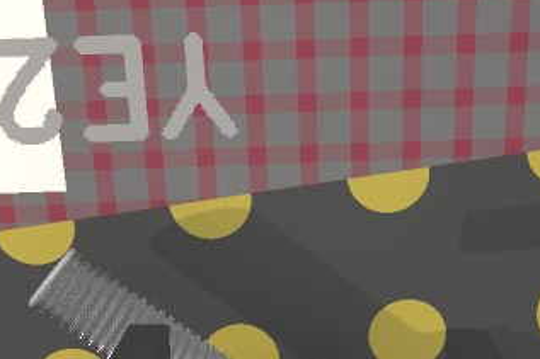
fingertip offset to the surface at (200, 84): left 3 cm / up 6 cm / forward 6 cm
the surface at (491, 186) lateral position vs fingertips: right 6 cm
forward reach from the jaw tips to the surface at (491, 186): 6 cm
